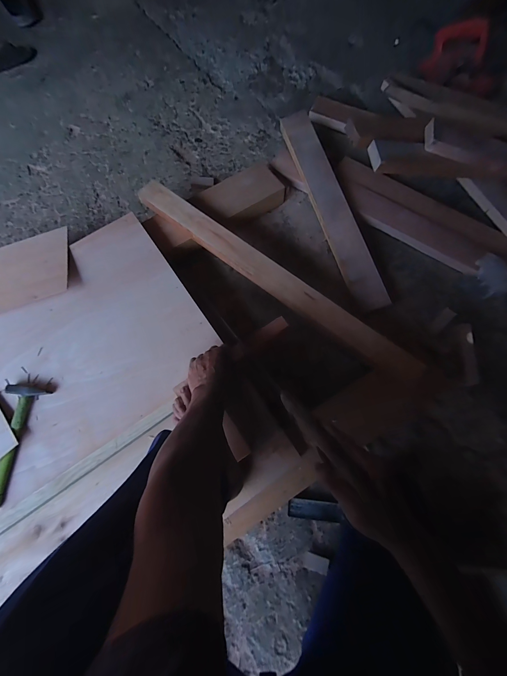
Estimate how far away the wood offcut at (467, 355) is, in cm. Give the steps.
Endpoints: (461, 323), (473, 386)
Physical span: about 15.2 cm
Span in the image = sqrt((473 - 461)^2 + (386 - 323)^2) = 64 px
Focal length: about 280 px
Depth = focal length * physical span / span in the image = 280 * 15.2 / 64 = 66.5 cm
